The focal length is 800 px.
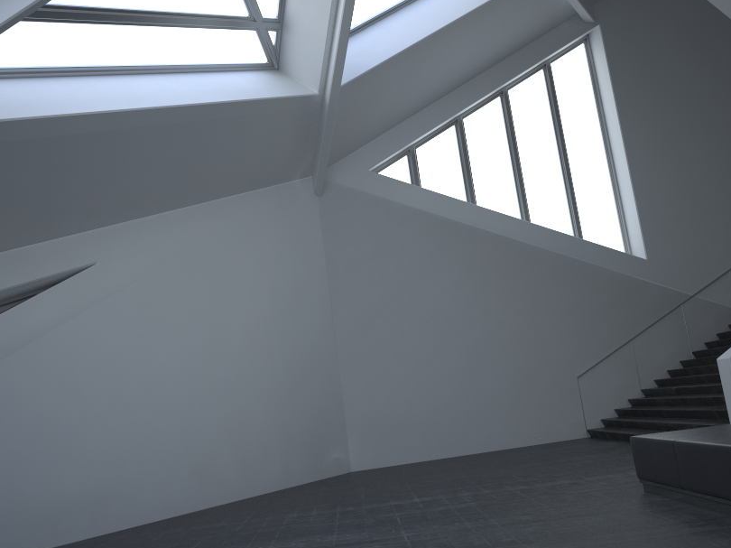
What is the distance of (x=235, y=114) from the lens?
42.1 ft

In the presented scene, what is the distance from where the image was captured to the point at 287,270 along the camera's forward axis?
15.1 meters

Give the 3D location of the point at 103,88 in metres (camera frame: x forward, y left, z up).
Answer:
(10.85, 3.62, 2.56)

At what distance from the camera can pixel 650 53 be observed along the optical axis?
780 inches

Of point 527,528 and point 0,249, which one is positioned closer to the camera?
point 527,528

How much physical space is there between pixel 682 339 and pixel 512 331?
4226mm

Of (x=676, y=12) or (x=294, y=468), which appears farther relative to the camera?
(x=676, y=12)

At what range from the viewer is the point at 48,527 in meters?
9.64

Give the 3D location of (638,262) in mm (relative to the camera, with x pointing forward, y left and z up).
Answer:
(18530, -6216, 274)

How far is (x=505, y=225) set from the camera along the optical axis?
17718mm

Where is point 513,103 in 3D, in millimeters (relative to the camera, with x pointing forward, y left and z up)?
(19115, -3530, 4066)

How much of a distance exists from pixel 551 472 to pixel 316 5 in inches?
332

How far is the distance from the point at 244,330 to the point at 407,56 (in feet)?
21.3

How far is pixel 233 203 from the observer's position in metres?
14.1

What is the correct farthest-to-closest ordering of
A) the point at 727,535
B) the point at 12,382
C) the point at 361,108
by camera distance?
1. the point at 361,108
2. the point at 12,382
3. the point at 727,535

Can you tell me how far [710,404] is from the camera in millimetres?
13847

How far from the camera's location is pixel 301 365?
14.9m

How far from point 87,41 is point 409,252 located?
8.21 m

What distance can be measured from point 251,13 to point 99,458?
300 inches

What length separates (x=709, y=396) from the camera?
1376 centimetres

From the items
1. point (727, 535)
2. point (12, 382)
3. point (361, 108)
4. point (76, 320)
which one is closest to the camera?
point (727, 535)

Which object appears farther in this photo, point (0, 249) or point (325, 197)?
point (325, 197)

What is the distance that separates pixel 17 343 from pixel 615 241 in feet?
45.9
